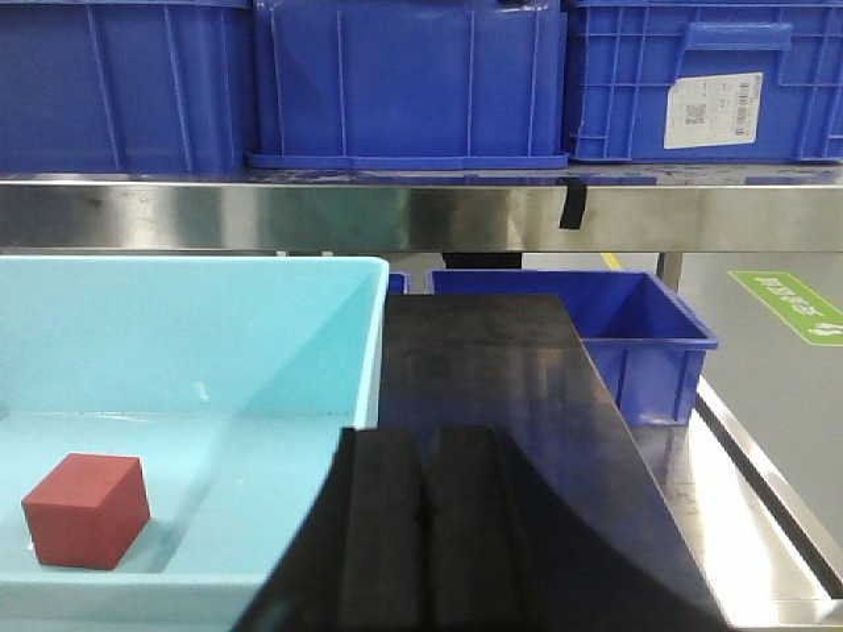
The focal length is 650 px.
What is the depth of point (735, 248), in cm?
58.7
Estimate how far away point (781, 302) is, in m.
2.726
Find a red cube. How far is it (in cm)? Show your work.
Position in the image: (86, 508)
Edge pixels: (22, 506), (148, 514)
Size in pixels = √((148 - 22)² + (514 - 506)²) = 126 px
Real size ≈ 5.5 cm
Distance from the camera = focal length × real size / size in pixels = 650 × 5.5 / 126 = 28.4 cm
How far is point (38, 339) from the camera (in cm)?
38.9
